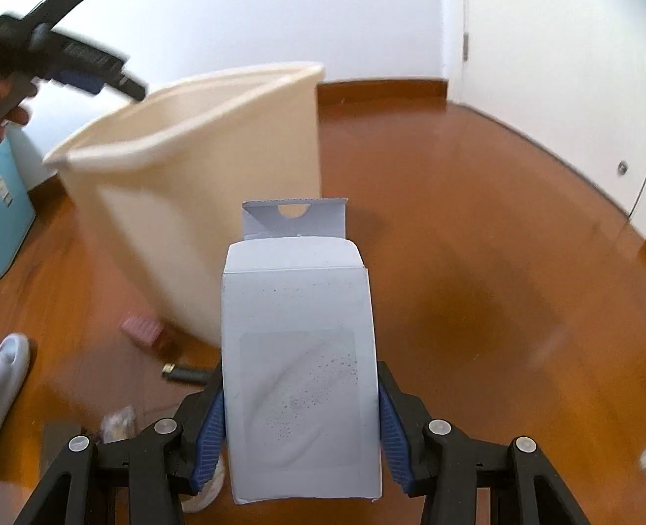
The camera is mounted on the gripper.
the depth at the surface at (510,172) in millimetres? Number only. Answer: 643
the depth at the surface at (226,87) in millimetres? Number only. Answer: 338
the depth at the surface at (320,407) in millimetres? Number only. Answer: 91
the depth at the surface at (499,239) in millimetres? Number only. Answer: 457
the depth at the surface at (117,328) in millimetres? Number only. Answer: 355
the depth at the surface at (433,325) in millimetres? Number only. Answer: 345
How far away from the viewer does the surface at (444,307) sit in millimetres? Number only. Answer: 364
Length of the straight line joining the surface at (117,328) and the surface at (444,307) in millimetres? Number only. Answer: 446
